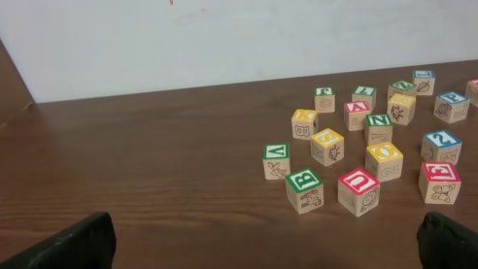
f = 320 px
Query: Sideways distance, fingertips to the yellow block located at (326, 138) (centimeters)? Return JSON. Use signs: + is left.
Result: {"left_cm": -7.6}
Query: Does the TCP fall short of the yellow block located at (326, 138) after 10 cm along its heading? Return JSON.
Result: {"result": true}
